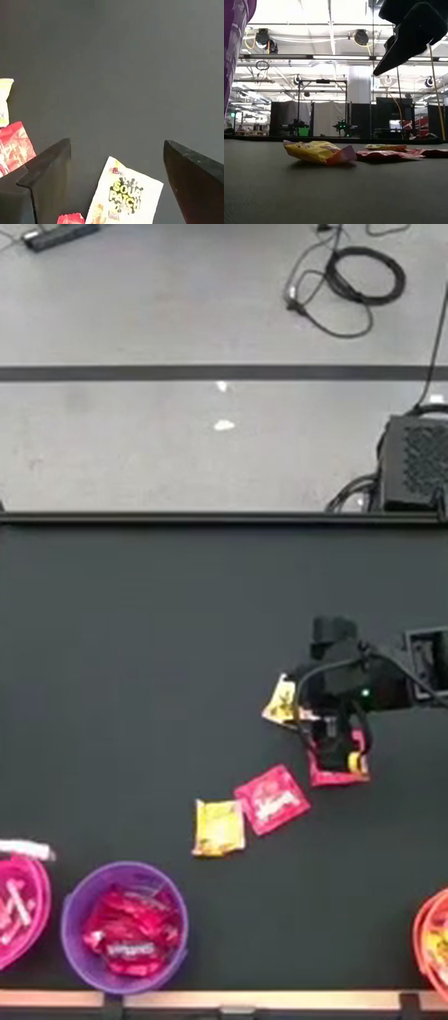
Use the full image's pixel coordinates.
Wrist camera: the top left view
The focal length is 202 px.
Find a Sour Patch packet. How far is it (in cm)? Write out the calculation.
Pixel: (122, 198)
Edges: (96, 189), (155, 209)
Apparent size = √((155 − 96)² + (209 − 189)²) = 62 px
True size ≈ 7.4 cm
Depth = focal length × true size / apparent size = 202 × 7.4 / 62 = 24.1 cm
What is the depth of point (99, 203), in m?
0.226
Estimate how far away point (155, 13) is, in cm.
37.4
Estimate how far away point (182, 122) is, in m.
0.293
